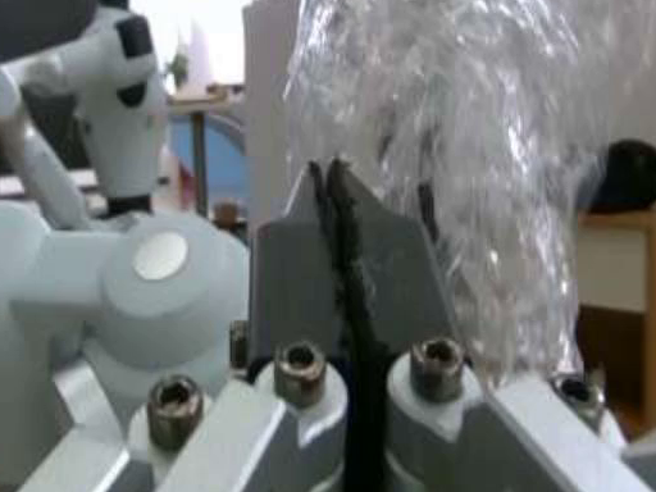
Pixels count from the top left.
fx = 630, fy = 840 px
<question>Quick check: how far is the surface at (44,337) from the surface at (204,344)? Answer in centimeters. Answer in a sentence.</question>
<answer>The distance separating the surface at (44,337) and the surface at (204,344) is roughly 7.8 centimeters.</answer>
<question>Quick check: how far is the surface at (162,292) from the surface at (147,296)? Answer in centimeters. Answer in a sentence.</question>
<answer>The distance separating the surface at (162,292) and the surface at (147,296) is roughly 0.6 centimeters.</answer>
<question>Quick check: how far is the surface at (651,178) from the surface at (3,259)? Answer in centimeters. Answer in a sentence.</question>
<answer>The distance separating the surface at (651,178) and the surface at (3,259) is roughly 156.6 centimeters.</answer>
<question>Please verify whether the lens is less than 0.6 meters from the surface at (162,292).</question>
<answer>yes</answer>
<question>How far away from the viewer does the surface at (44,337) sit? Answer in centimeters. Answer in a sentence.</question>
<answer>Relative to the camera, the surface at (44,337) sits at a depth of 28.3 centimeters.</answer>
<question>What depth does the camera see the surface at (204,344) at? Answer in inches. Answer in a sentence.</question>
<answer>The estimated depth of the surface at (204,344) from the camera is 10.9 inches.</answer>
